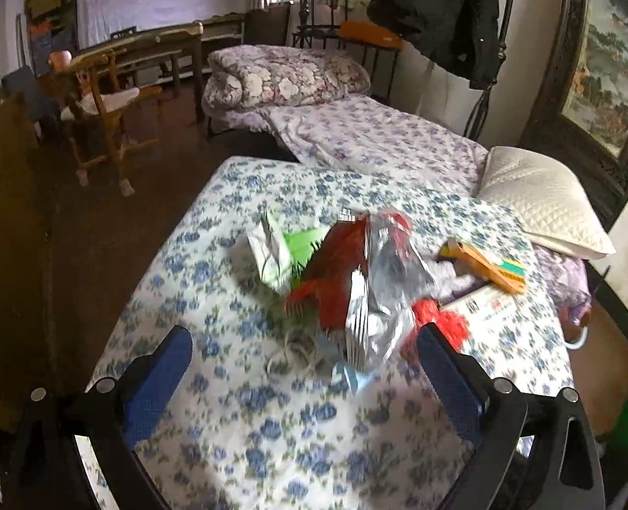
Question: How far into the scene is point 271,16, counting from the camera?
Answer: 2.048 m

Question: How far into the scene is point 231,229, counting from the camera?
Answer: 0.296 m

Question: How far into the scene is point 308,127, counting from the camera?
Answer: 0.907 m

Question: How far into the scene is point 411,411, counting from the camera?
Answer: 0.183 m

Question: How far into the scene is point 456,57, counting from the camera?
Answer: 0.823 m

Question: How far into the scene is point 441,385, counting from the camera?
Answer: 0.084 m

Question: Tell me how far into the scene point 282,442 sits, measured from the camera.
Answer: 0.162 m

